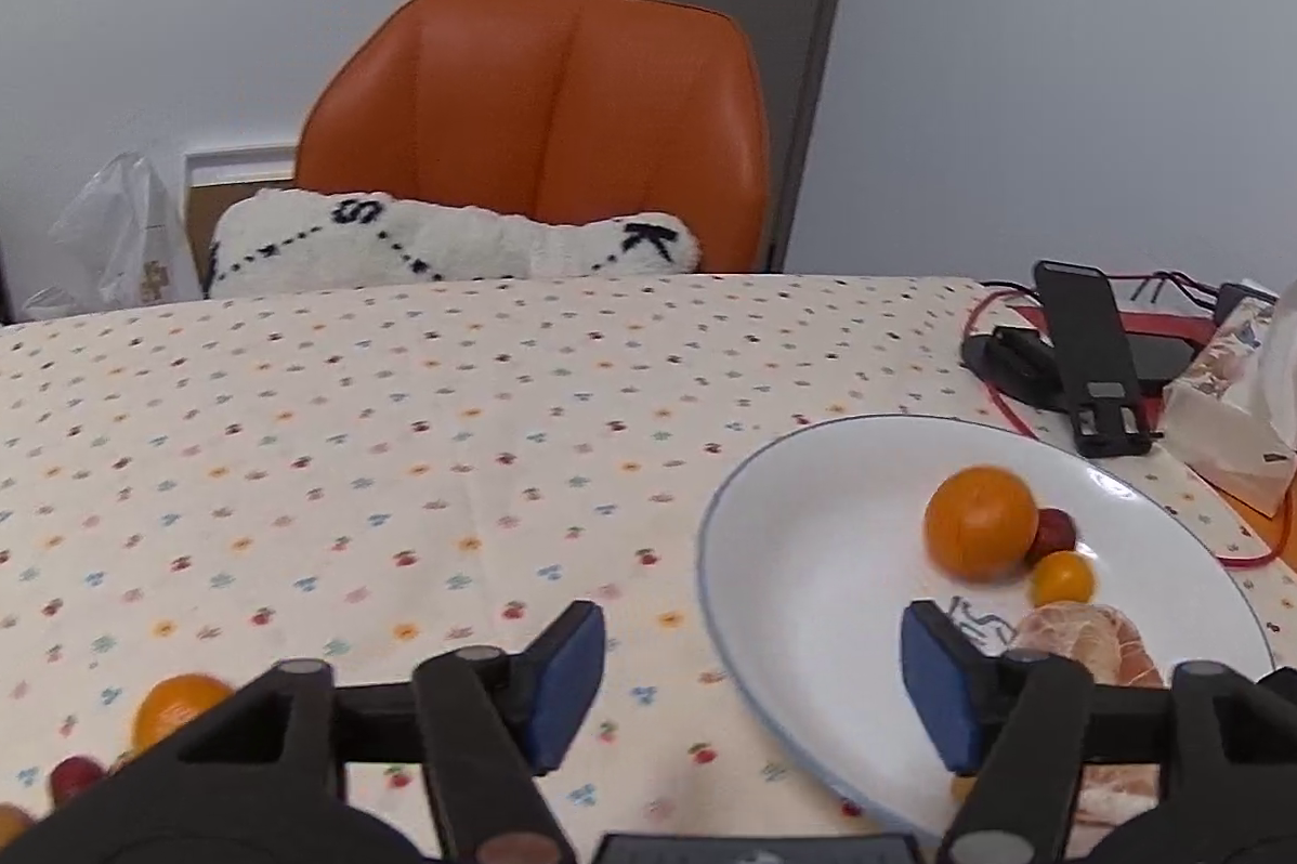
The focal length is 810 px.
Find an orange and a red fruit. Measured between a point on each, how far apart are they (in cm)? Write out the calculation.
Orange: pixel (978, 526), depth ~ 28.1 cm
Red fruit: pixel (1056, 532), depth ~ 29.8 cm
Gap in the image plane ~ 3.8 cm
Depth gap = 29.8 - 28.1 = 1.7 cm
Distance = sqrt(gap in the image plane**2 + depth gap**2) = sqrt(3.8**2 + 1.7**2) = 4.2 cm
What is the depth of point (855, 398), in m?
0.41
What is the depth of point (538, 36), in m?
0.72
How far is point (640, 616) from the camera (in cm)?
26.5
